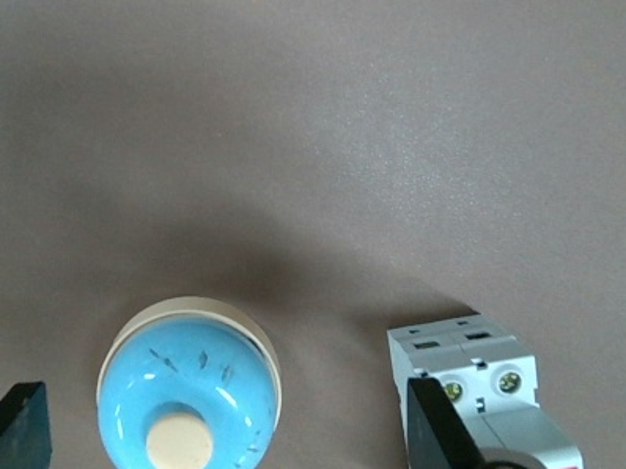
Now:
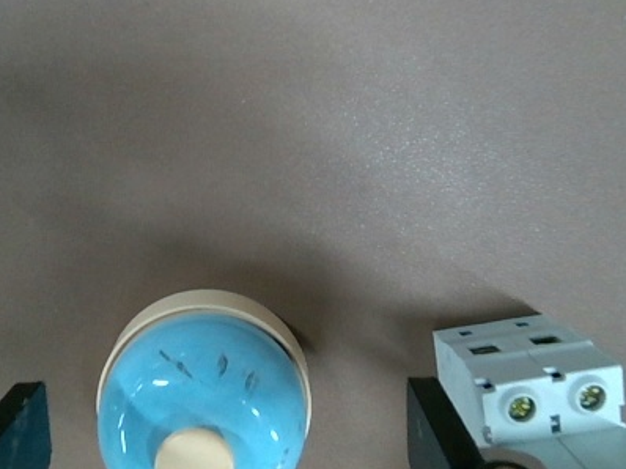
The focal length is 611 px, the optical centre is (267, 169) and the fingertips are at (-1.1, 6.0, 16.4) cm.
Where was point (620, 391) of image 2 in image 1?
[533, 376]
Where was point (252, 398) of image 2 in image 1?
[228, 388]
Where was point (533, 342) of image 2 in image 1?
[468, 337]
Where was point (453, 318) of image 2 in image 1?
[404, 318]
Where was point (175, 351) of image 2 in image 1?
[163, 349]
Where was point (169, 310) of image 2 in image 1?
[158, 315]
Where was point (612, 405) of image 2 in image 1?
[527, 388]
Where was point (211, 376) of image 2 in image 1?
[194, 370]
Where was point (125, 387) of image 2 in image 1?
[120, 382]
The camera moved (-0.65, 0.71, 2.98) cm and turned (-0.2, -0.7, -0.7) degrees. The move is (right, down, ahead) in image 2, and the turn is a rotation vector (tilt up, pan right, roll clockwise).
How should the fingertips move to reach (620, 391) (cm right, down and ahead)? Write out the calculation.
Same point in image 1: (533, 376)
Lens distortion: small
Without the rotation = (533, 376) rotated by (0.2, 0.7, 0.7) degrees = (539, 378)
Shift in x = 539 - 620 = -81 px
Pixels from centre = 539 - 267 = 272 px
Depth = (focal length · move right - pixels from centre · move ahead) / shift = (611 · (-0.65) - 272 · 2.98) / (-81) = (-397.15 - 810.56) / (-81) = -1207.71 / (-81) = 14.9 cm
Right of the camera = (x - centre x) · depth / focal length = (620 - 267) · 14.9 / 611 = 8.6 cm
Down from the camera = (y - centre y) · depth / focal length = (391 - 169) · 14.9 / 611 = 5.4 cm
From the fingertips = (right, down, depth) - fingertips = (8.6, 5.4, 14.9) - (-1.1, 6.0, 16.4) = (9.7, -0.6, -1.5) cm
Between the fingers? no
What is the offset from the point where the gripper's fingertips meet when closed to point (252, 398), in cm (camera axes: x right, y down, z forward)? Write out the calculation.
Same point in image 1: (228, 388)
Lens distortion: small
Without the rotation = (228, 388) rotated by (0.2, 0.7, 0.7) degrees = (233, 385)
Shift in x = 233 - 252 = -19 px
Pixels from centre = 233 - 267 = -34 px
Depth = (focal length · move right - pixels from centre · move ahead) / shift = (611 · (-0.65) - (-34) · 2.98) / (-19) = (-397.15 - (-101.32)) / (-19) = -295.83 / (-19) = 15.6 cm
Right of the camera = (x - centre x) · depth / focal length = (252 - 267) · 15.6 / 611 = -0.4 cm
Down from the camera = (y - centre y) · depth / focal length = (398 - 169) · 15.6 / 611 = 5.8 cm
From the fingertips = (right, down, depth) - fingertips = (-0.4, 5.8, 15.6) - (-1.1, 6.0, 16.4) = (0.7, -0.2, -0.8) cm
Between the fingers? yes
